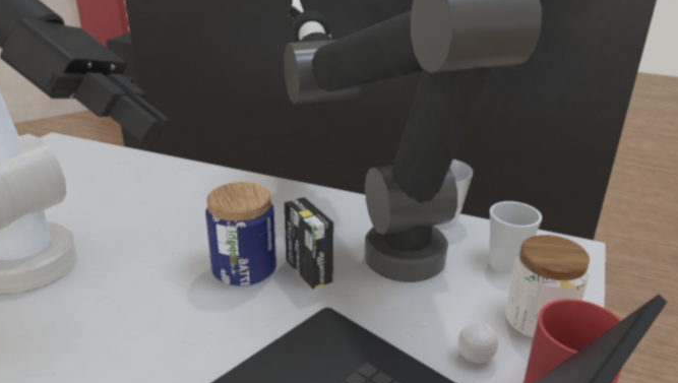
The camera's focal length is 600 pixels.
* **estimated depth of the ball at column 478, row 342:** 61.7 cm
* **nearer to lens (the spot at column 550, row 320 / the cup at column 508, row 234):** The spot at column 550, row 320
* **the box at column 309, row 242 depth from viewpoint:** 72.5 cm
